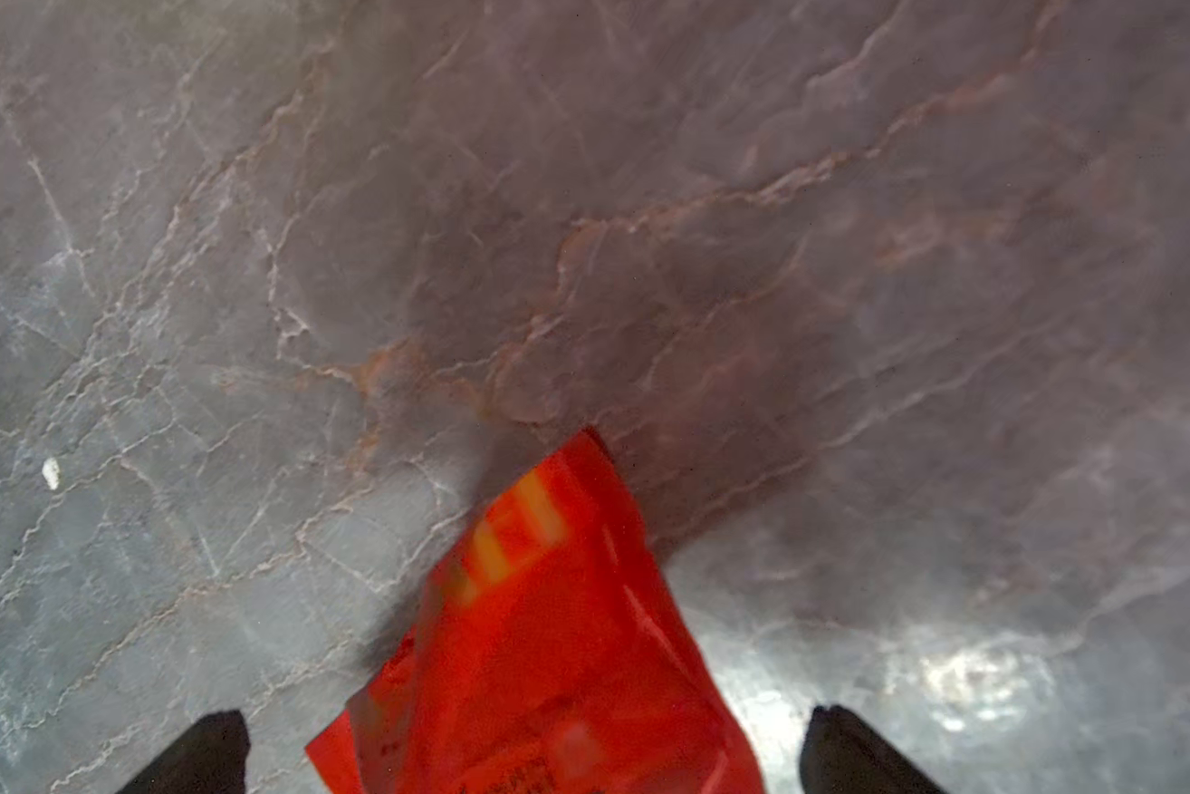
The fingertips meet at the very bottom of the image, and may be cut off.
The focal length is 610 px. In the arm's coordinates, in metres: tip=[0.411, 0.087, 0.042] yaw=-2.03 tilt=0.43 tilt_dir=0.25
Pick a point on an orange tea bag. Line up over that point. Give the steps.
Orange tea bag: pixel (542, 702)
Going straight down, the gripper lands at: (520, 751)
Error right in the image: about 0.005 m
Error up in the image: about 0.012 m
Image right, in the arm's axes = (cos(yaw), sin(yaw)) = (cos(-2.03), sin(-2.03)) = (-0.443, -0.896)
Image up, in the arm's axes = (-sin(yaw), cos(yaw)) = (0.896, -0.443)
Move = error right * image right + error up * image up = 0.005 * (-0.443, -0.896) + 0.012 * (0.896, -0.443) = (0.009, -0.010) m
Goal = tip + move = (0.411, 0.087) + (0.009, -0.010) = (0.420, 0.077) m
Distance to move = sqrt(0.009^2 + (-0.010)^2) = 0.013 m
Lined up to begin with (within 0.02 m)? 0.013 < 0.02, so yes
